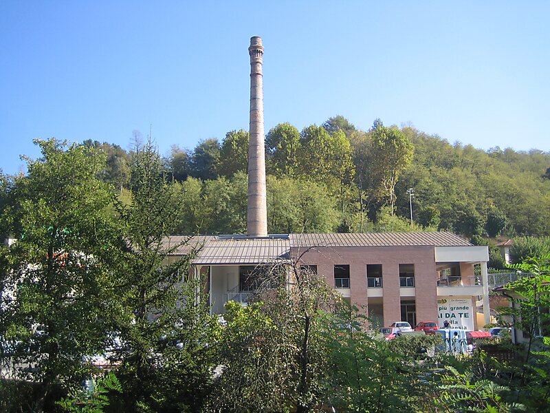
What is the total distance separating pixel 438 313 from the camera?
3472cm

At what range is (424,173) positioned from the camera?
67312 mm

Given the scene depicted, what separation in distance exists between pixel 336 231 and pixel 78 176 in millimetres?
40561

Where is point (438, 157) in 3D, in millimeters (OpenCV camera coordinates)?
(22853, -6784, 76938)

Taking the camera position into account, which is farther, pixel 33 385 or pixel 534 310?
pixel 33 385

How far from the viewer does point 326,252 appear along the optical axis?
33.8 meters

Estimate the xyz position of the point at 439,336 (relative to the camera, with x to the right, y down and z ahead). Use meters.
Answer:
(5.62, 4.44, 18.75)

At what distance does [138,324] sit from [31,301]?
243cm

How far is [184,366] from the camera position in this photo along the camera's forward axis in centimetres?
1218

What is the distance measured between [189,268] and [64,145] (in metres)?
4.81

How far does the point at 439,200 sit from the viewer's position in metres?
65.9

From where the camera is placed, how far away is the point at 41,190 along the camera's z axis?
13883mm

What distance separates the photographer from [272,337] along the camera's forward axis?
1013 centimetres

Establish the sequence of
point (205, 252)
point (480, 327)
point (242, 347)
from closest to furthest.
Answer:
point (242, 347) < point (205, 252) < point (480, 327)

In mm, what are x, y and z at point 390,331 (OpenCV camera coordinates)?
(5927, 6384, 28125)

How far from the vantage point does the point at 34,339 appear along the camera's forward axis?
1251 cm

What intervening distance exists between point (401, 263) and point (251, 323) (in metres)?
25.5

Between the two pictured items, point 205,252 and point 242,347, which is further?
point 205,252

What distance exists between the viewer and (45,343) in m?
12.5

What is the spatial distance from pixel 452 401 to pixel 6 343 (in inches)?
426

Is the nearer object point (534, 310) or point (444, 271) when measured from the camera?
point (534, 310)

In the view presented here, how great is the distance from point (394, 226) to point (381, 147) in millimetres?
11834

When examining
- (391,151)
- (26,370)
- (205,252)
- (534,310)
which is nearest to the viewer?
(534,310)
